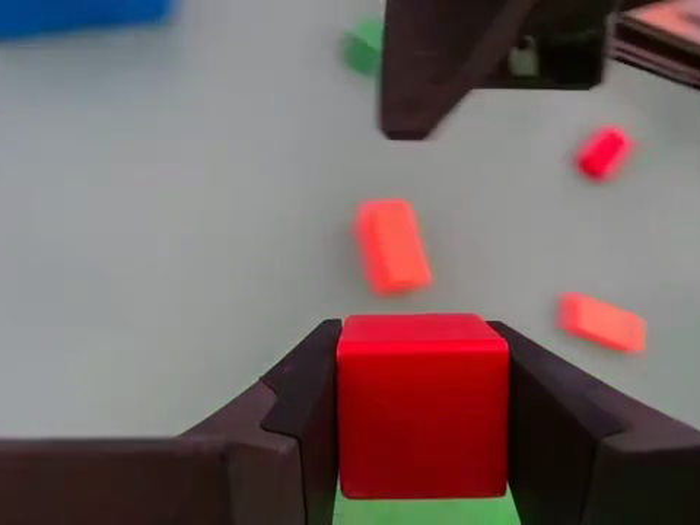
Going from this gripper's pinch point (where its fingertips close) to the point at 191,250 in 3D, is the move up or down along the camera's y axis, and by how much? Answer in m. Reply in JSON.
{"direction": "up", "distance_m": 0.028}

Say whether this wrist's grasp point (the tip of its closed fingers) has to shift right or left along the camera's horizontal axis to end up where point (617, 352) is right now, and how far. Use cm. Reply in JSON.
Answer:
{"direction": "right", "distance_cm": 19.9}

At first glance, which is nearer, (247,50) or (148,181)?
(148,181)

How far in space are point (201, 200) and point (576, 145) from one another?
1.121 ft

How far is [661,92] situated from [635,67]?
1.57 inches

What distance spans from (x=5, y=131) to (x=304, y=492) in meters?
0.341

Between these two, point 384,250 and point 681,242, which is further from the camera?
point 681,242

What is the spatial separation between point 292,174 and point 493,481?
293 mm

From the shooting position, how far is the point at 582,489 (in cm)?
6.1

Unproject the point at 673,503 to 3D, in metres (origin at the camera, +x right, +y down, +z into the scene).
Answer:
(0.032, 0.024, 0.044)

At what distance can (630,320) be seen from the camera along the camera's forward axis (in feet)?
1.197

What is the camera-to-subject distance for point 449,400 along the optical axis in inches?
3.26

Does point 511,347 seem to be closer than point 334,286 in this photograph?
Yes

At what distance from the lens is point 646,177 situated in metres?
0.448

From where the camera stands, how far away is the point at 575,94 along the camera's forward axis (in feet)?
1.511

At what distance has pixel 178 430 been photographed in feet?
0.886

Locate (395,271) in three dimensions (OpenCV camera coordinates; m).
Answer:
(0.030, 0.006, 0.310)

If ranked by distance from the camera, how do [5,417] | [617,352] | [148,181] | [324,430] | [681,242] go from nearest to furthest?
1. [324,430]
2. [5,417]
3. [148,181]
4. [617,352]
5. [681,242]

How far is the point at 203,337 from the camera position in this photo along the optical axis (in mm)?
293

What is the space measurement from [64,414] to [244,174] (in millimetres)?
184

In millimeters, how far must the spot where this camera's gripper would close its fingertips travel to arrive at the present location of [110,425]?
224

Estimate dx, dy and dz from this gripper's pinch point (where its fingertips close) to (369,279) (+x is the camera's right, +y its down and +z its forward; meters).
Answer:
(-0.001, -0.008, 0.227)

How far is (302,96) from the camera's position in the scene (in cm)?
37.5

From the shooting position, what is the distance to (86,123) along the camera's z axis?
1.060ft

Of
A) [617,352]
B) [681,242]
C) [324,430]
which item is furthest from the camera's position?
[681,242]

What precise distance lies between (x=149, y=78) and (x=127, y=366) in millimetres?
207

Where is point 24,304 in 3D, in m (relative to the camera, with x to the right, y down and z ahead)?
(-0.185, 0.024, 0.274)
